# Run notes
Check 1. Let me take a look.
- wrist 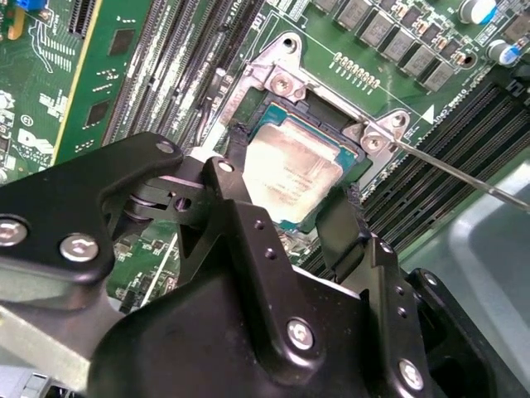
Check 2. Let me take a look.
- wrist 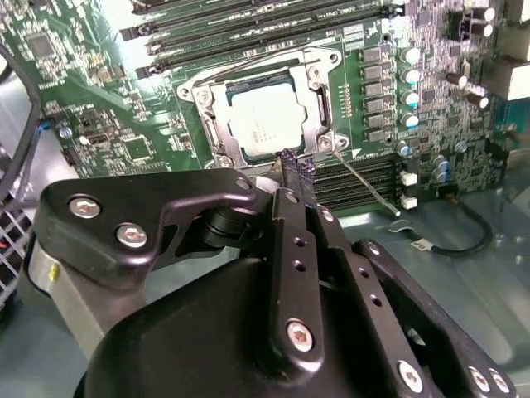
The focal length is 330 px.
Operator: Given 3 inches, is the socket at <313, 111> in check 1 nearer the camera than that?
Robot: Nope
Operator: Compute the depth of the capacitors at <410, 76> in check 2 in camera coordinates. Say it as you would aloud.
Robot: Eight inches
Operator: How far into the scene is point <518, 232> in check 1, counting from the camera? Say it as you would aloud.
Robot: Six inches
